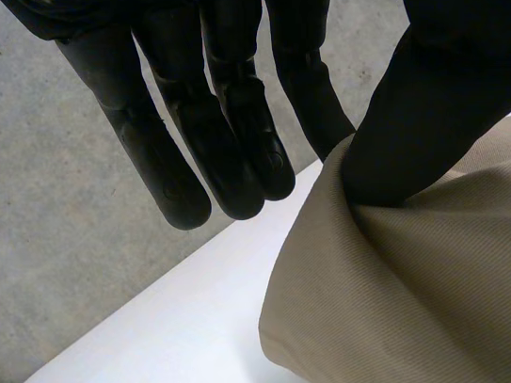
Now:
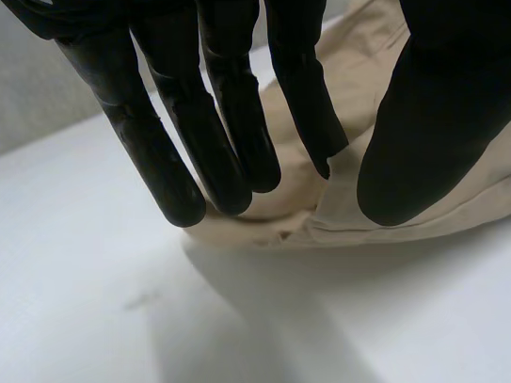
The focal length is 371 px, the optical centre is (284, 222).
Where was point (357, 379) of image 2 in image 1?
out of view
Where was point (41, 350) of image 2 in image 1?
out of view
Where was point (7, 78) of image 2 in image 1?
[49, 273]
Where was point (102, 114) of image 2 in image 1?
[153, 284]
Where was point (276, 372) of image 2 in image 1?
out of view
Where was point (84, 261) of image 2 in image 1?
out of view
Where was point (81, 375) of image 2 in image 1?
out of view
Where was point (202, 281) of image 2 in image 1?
out of view
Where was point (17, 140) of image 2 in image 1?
[67, 337]
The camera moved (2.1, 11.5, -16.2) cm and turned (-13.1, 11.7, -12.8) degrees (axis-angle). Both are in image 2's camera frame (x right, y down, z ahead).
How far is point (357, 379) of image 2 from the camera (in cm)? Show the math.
Same point in image 1: out of view, so can't triangulate
Depth by eye ≈ 18.1 cm
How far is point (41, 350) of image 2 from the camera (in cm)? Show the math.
Same point in image 1: out of view, so can't triangulate
Depth by eye ≈ 25.4 cm
